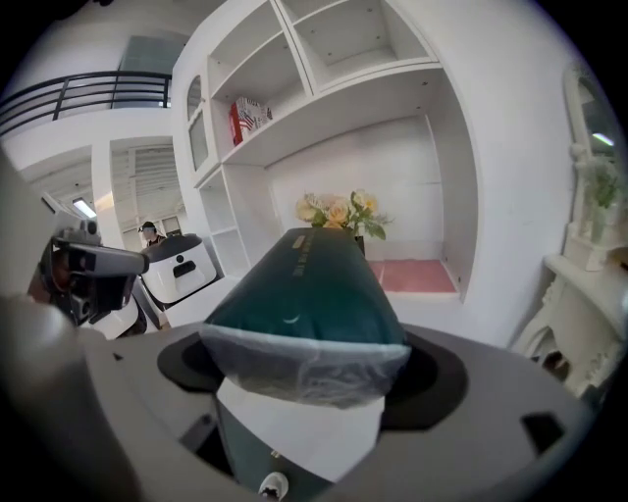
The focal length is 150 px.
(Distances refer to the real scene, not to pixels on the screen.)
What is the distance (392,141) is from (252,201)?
58.6cm

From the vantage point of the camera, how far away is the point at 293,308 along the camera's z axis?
0.201 ft

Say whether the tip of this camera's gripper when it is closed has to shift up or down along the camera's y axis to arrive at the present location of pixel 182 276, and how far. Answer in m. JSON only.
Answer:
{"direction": "down", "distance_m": 0.131}

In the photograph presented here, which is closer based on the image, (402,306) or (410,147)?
(402,306)

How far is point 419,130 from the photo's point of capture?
330mm

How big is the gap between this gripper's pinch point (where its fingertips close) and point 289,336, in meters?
0.060

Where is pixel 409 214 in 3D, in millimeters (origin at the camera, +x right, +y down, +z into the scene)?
(357, -127, 449)

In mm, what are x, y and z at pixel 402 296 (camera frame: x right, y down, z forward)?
(247, 119, 335)

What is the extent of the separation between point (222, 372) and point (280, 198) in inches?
28.40

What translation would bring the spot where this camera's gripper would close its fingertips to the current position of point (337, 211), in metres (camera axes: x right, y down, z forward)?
(0.064, -0.129, 0.168)

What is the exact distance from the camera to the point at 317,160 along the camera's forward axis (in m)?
0.543

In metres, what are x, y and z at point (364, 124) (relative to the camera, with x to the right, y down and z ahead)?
(0.193, -0.428, 0.391)

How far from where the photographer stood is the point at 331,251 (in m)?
0.112

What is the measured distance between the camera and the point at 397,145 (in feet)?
1.264

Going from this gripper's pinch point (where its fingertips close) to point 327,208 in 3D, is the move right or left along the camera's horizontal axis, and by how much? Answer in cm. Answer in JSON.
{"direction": "right", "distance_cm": 4.8}

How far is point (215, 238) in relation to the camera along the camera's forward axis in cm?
70.6

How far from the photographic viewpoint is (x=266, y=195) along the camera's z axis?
670 millimetres

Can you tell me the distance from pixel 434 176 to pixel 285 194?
607 mm

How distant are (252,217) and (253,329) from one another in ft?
2.034

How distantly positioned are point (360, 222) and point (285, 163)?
0.521m

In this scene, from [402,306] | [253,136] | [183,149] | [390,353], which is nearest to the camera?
[390,353]

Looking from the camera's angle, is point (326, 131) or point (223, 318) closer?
point (223, 318)

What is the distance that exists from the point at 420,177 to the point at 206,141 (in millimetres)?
815

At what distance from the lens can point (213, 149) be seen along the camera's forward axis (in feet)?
1.486

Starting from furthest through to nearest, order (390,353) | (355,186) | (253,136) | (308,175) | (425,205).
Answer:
(308,175)
(355,186)
(425,205)
(253,136)
(390,353)

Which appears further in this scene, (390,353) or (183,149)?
(183,149)

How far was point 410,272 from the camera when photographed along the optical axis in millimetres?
408
